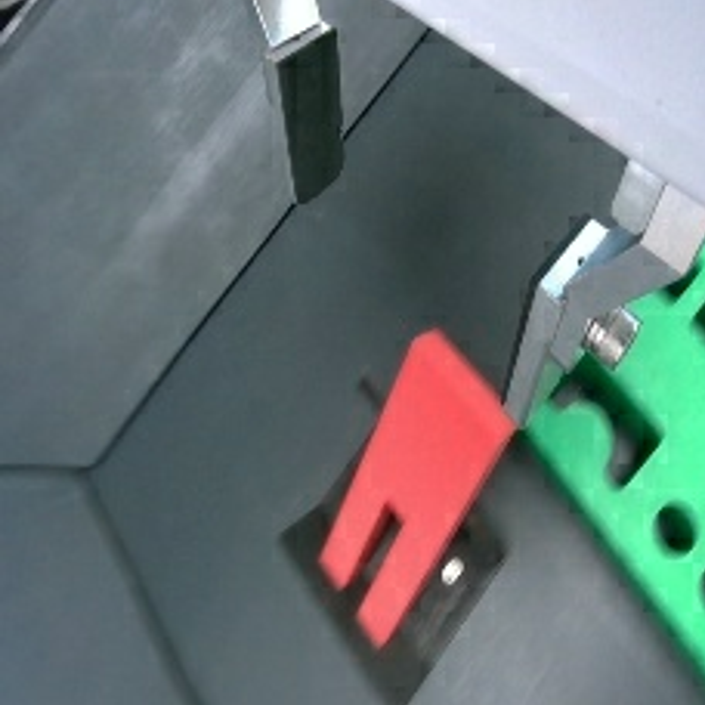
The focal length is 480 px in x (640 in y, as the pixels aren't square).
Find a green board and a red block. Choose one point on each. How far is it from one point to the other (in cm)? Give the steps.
Green board: at (694, 499), depth ~ 27.4 cm
Red block: at (440, 431), depth ~ 26.2 cm
Offset in the image plane ~ 15.0 cm
Depth offset = 27.4 - 26.2 = 1.2 cm
Total distance = sqrt(offset in the image plane**2 + depth offset**2) = sqrt(15.0**2 + 1.2**2) = 15.0 cm
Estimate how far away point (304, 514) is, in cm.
37.8
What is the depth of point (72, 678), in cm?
34.5
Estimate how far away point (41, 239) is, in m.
0.384
